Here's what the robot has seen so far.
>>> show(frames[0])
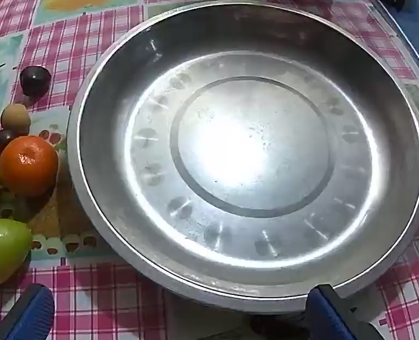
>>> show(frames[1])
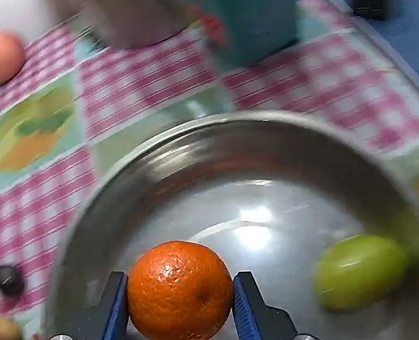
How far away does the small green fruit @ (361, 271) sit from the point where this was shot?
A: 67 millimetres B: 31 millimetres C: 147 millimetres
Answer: C
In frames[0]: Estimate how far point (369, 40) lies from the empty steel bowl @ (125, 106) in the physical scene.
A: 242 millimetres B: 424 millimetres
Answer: A
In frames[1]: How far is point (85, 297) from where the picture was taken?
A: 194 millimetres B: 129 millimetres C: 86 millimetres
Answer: A
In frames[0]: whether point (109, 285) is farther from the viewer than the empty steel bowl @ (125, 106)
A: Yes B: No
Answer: B
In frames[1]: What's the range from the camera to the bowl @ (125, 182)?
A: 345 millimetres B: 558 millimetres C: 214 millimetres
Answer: C
